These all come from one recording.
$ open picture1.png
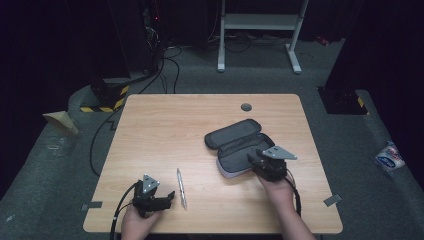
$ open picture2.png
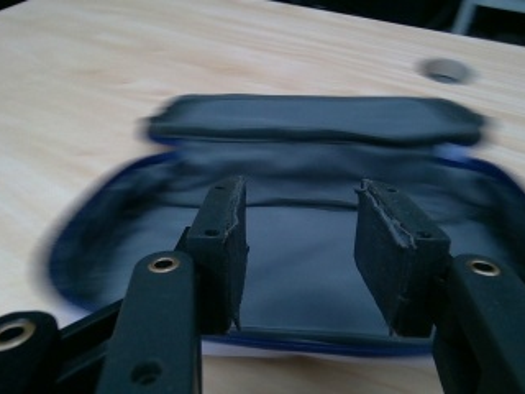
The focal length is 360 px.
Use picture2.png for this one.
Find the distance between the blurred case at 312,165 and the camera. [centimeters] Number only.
23.5
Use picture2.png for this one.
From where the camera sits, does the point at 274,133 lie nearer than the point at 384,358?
no
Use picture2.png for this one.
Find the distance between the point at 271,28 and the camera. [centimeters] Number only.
40.0
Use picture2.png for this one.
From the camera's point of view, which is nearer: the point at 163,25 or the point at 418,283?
point at 418,283
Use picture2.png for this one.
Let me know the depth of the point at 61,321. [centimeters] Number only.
18.0
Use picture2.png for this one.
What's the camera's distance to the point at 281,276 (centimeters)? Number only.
19.0
